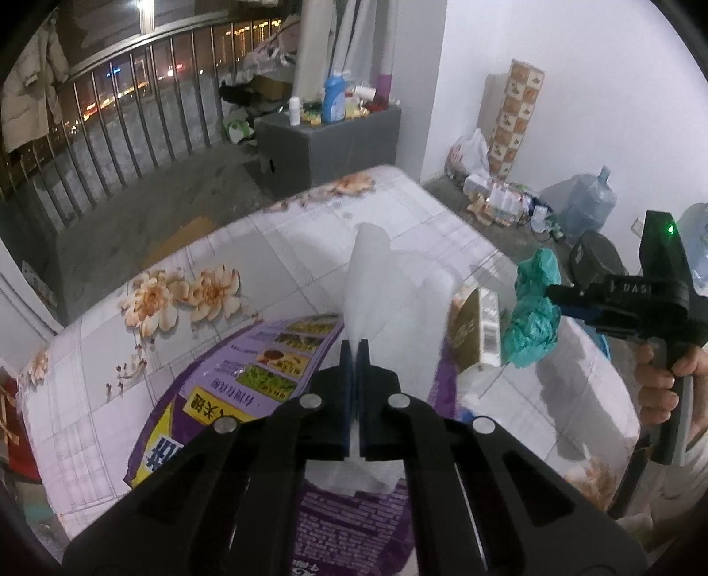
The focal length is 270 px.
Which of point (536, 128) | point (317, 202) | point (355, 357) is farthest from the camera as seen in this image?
point (536, 128)

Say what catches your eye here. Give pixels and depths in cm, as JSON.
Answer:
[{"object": "green bag", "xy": [533, 319], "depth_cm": 20.6}, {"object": "grey cabinet", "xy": [332, 142], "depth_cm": 89.5}, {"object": "table", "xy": [275, 248], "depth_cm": 32.0}, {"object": "purple printed bag", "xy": [248, 390], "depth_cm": 13.7}, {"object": "gold carton", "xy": [476, 330], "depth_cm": 20.7}]

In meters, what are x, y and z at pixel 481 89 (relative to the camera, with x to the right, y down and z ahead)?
(0.733, -1.126, 1.171)

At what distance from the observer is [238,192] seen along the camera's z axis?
4.274 feet

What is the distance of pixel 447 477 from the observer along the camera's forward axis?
48 mm

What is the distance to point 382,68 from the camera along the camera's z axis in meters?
1.088

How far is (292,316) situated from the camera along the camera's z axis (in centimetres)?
26.8

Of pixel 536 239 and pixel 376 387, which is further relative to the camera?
pixel 536 239

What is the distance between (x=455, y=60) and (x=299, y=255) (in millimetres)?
1298

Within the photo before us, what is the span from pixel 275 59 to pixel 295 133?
0.628m

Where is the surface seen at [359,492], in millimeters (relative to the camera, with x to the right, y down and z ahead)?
(2, 96, 97)

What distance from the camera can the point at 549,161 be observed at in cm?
119.4

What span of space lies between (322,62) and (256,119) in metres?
0.422

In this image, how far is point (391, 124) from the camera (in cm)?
108.2

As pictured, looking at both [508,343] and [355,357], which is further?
[508,343]

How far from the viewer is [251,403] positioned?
13.0 cm

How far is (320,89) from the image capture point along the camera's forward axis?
105.1 centimetres

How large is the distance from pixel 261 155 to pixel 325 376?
1.214 metres
